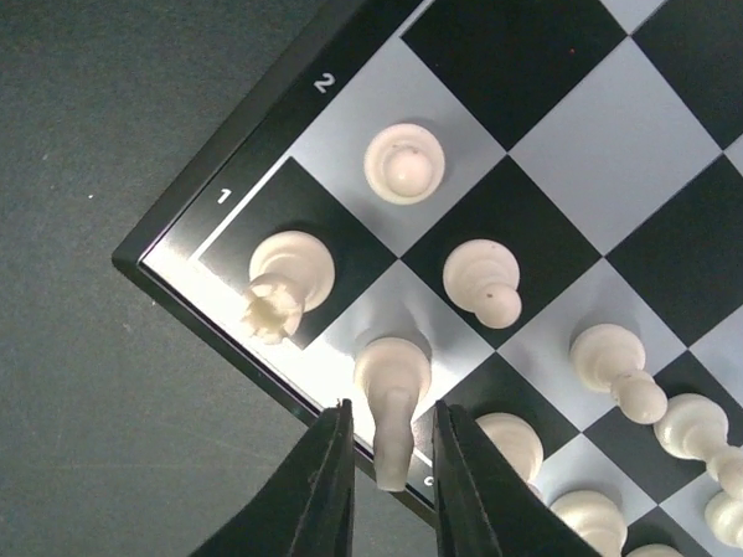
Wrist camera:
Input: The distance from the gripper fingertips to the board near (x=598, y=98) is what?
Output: 7.7 cm.
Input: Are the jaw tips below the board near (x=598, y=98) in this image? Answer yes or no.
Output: Yes.
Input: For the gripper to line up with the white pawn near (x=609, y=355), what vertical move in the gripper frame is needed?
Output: 0.8 cm up.
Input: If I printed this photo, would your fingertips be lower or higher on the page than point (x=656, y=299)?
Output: Lower.
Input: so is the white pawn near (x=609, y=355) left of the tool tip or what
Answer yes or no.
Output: No.
